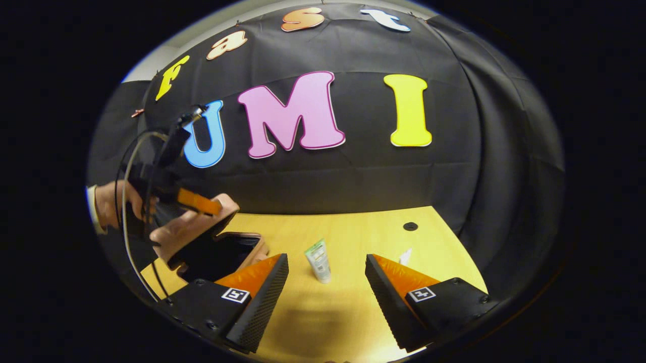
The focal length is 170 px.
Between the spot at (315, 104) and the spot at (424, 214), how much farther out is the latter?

3.4 inches

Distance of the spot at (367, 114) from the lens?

18.5 inches

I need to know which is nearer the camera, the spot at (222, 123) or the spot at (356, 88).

the spot at (356, 88)

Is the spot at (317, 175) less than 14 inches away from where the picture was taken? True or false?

false

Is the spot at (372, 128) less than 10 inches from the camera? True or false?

false

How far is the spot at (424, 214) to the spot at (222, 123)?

36.3 inches

